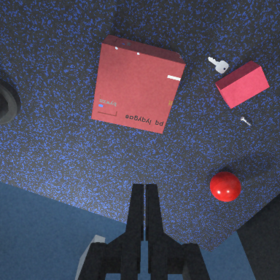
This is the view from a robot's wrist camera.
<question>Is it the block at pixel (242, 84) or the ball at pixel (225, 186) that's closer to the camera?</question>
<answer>the block</answer>
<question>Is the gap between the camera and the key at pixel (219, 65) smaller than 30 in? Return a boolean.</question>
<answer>true</answer>
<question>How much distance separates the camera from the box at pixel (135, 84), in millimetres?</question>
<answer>roughly 349 mm</answer>
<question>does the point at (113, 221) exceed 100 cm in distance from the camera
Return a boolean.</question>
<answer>true</answer>
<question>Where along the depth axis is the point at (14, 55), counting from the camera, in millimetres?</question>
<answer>roughly 405 mm</answer>
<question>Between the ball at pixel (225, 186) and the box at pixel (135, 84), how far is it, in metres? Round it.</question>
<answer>roughly 0.30 m</answer>
